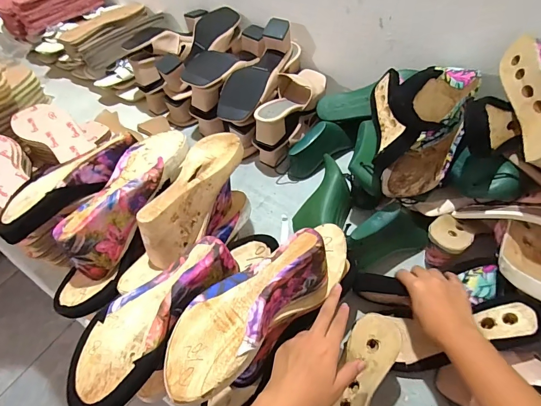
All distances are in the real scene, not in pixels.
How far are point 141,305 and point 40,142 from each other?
0.397 meters

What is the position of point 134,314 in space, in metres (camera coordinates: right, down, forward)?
(-0.143, 0.117, 0.371)

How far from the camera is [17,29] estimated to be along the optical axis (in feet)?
3.466

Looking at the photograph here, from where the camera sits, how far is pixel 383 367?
0.443 meters

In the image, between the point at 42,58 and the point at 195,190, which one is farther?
the point at 42,58

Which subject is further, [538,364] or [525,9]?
[525,9]

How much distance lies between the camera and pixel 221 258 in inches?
16.58

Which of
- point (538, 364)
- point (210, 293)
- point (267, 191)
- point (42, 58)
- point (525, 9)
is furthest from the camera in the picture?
point (42, 58)

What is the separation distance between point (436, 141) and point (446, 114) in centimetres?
5.6

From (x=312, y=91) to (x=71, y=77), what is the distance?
2.499 feet

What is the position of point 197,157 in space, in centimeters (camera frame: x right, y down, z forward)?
(-10.7, -6.7, 51.8)

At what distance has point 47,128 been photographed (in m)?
0.635

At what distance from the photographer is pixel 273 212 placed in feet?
2.328

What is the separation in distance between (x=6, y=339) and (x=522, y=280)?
171.5 centimetres

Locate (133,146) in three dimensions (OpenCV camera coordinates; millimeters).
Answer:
(-207, -85, 533)

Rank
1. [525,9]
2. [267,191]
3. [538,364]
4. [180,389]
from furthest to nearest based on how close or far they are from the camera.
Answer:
[267,191] → [525,9] → [538,364] → [180,389]

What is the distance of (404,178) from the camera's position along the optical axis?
22.02 inches

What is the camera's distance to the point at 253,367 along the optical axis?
18.90 inches

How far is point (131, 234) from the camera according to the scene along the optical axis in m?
0.497

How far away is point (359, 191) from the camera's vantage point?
2.124 feet

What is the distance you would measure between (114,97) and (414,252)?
0.875 meters

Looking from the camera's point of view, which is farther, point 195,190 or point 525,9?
point 525,9

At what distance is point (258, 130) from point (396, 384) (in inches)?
19.41
